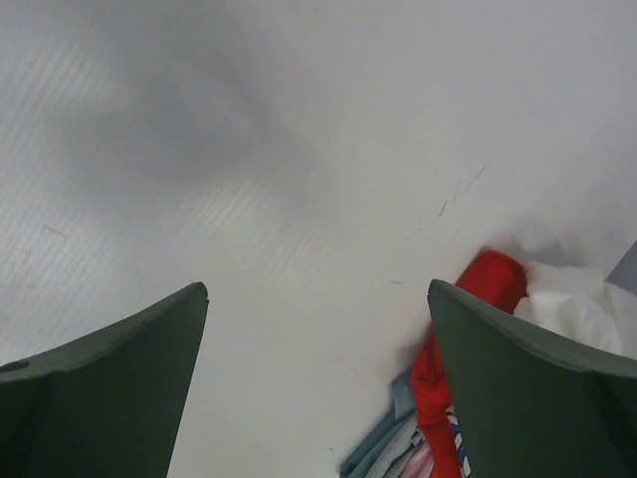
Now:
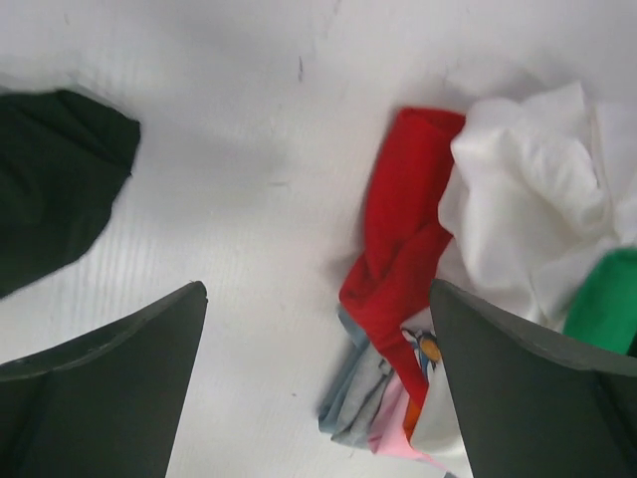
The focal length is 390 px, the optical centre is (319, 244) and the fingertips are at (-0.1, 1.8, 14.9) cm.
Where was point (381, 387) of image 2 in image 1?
[408, 455]
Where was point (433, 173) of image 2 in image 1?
[498, 299]
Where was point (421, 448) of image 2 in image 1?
out of view
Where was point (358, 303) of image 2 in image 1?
[430, 387]
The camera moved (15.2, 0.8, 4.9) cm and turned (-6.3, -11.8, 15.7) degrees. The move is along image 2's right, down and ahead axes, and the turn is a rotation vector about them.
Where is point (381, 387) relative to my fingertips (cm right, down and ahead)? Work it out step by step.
In image 1: (408, 455)
Lens distortion: small
With the camera's turn undone = (408, 455) rotated by (6.3, 11.8, -15.7) degrees = (542, 375)
Disparity in x = 542 - 381 = 161 px
Pixels from centre = 542 - 319 = 223 px
Depth = (focal length × move right - pixels from centre × move ahead) / disparity = (390 × 15.2 - 223 × 4.9) / 161 = (5928 - 1092.7) / 161 = 4835.3 / 161 = 30.0 cm
Right of the camera = (x - centre x) × depth / focal length = (381 - 319) × 30.0 / 390 = 4.8 cm
Down from the camera = (y - centre y) × depth / focal length = (387 - 244) × 30.0 / 390 = 11.0 cm
Offset = (right, down, depth) - fingertips = (4.8, 11.0, 30.0) - (-0.1, 1.8, 14.9) = (4.9, 9.2, 15.1) cm
Between the fingers? no
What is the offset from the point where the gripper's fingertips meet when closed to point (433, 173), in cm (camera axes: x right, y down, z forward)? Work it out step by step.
In image 1: (498, 299)
Lens distortion: small
With the camera's turn undone = (498, 299) rotated by (6.3, 11.8, -15.7) degrees = (609, 192)
Disparity in x = 609 - 433 = 176 px
Pixels from centre = 609 - 319 = 290 px
Depth = (focal length × move right - pixels from centre × move ahead) / disparity = (390 × 15.2 - 290 × 4.9) / 176 = (5928 - 1421) / 176 = 4507 / 176 = 25.6 cm
Right of the camera = (x - centre x) × depth / focal length = (433 - 319) × 25.6 / 390 = 7.5 cm
Down from the camera = (y - centre y) × depth / focal length = (173 - 244) × 25.6 / 390 = -4.7 cm
Offset = (right, down, depth) - fingertips = (7.5, -4.7, 25.6) - (-0.1, 1.8, 14.9) = (7.6, -6.5, 10.7) cm
Between the fingers? no
